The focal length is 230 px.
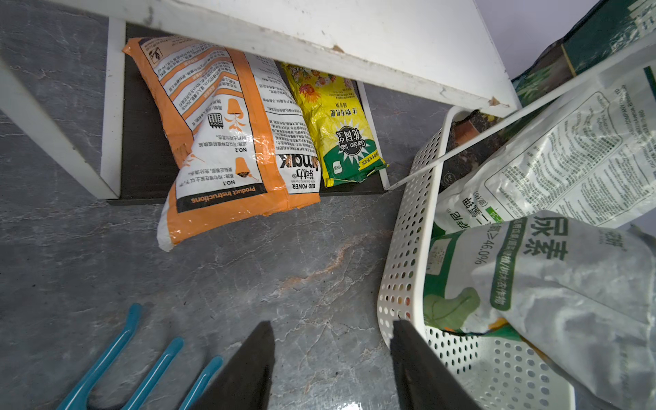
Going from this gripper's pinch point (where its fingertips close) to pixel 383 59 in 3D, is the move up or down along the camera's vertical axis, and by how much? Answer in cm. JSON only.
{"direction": "up", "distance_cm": 11.6}

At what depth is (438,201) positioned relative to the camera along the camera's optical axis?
0.29 meters

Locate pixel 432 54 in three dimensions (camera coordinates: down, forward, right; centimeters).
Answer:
(-8.4, 13.9, 6.1)

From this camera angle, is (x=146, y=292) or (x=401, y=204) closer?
(x=146, y=292)

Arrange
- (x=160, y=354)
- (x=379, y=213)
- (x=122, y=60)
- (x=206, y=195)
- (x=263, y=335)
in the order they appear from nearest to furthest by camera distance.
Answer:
(x=263, y=335) → (x=206, y=195) → (x=160, y=354) → (x=122, y=60) → (x=379, y=213)

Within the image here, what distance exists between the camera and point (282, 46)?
0.301 feet

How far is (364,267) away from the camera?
0.908 feet

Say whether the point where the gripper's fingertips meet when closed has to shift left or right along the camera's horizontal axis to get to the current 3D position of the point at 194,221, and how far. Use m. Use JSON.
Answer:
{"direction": "left", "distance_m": 0.087}

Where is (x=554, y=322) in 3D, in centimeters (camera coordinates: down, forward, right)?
(6.1, 12.5, 12.1)

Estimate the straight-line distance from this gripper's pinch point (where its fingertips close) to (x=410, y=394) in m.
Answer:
0.03

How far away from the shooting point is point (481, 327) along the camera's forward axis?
167mm

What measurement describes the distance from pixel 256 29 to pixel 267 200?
0.11 metres

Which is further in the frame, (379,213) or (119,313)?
(379,213)

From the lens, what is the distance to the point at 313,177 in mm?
218

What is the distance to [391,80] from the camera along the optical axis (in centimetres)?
12.1

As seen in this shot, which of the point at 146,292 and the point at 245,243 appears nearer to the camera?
the point at 146,292

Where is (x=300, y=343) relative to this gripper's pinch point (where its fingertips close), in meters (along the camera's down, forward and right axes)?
(0.075, 0.124, -0.028)

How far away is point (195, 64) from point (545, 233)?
274 mm

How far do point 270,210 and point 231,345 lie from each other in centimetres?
11.4

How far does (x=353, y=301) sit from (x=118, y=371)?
0.20 m

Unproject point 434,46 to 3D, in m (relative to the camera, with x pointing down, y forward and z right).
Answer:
(-0.091, 0.143, 0.064)

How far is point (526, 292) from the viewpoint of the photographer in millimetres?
137

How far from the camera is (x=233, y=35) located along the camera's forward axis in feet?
0.28

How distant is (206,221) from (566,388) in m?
0.39

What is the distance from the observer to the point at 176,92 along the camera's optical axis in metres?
0.18

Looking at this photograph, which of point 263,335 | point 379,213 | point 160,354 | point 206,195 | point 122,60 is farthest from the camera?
point 379,213

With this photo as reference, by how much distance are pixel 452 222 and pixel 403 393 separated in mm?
233
